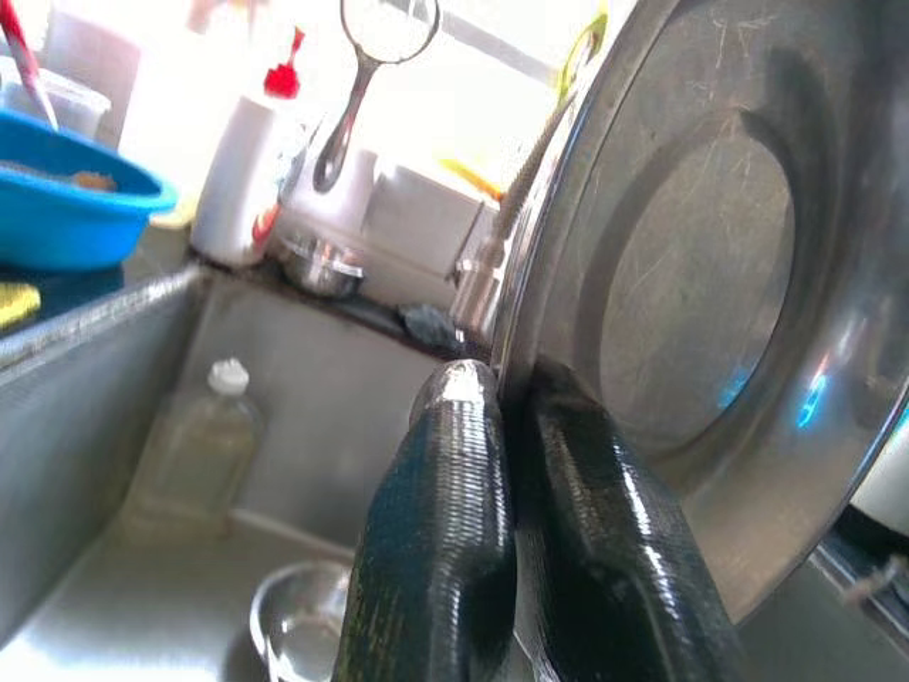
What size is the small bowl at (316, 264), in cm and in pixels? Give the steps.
Actual span: about 7.6 cm
Opposite edges: (279, 247), (358, 285)
Span in pixels = sqrt((358 - 279)^2 + (285 - 247)^2) = 88 px
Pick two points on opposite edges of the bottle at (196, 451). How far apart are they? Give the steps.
Actual span: about 8.0 cm
Opposite edges: (149, 434), (245, 470)
Span in pixels = sqrt((245 - 149)^2 + (470 - 434)^2) = 103 px
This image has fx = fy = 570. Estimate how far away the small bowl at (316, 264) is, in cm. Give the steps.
Depth = focal length * actual span / span in pixels = 570 * 7.6 / 88 = 49.2 cm
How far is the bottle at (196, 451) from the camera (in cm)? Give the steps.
Depth = focal length * actual span / span in pixels = 570 * 8.0 / 103 = 44.3 cm
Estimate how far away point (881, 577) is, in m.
0.441
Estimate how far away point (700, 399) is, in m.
0.177
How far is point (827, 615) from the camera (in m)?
0.416
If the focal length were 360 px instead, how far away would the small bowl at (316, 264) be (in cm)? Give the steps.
Depth = focal length * actual span / span in pixels = 360 * 7.6 / 88 = 31.1 cm
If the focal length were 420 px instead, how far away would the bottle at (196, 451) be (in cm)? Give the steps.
Depth = focal length * actual span / span in pixels = 420 * 8.0 / 103 = 32.6 cm
